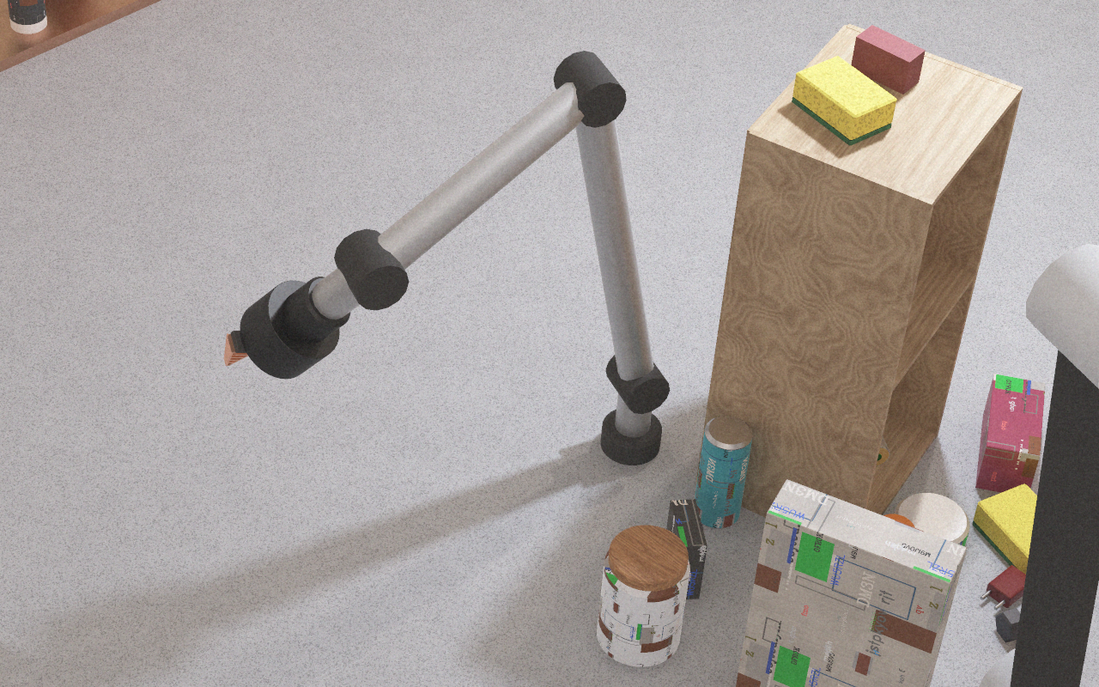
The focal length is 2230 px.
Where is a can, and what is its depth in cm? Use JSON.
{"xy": [723, 471], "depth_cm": 244.7}
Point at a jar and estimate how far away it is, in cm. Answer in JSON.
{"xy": [643, 596], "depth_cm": 227.8}
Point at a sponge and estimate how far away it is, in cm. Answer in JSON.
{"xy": [844, 100], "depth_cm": 220.9}
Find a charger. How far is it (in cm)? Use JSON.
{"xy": [1006, 587], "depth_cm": 244.8}
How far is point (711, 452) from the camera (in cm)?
243.8
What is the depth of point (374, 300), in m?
2.09
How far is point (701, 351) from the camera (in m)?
2.73
